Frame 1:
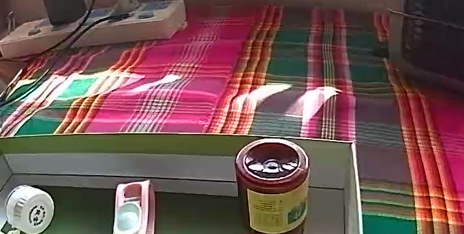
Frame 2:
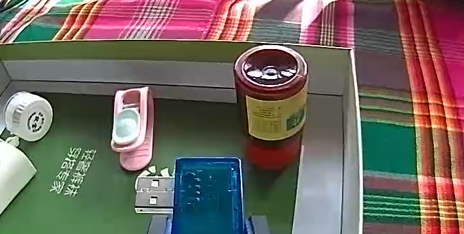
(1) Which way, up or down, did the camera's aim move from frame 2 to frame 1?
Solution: up
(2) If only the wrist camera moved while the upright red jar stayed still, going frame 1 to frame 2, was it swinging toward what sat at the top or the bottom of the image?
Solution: the bottom
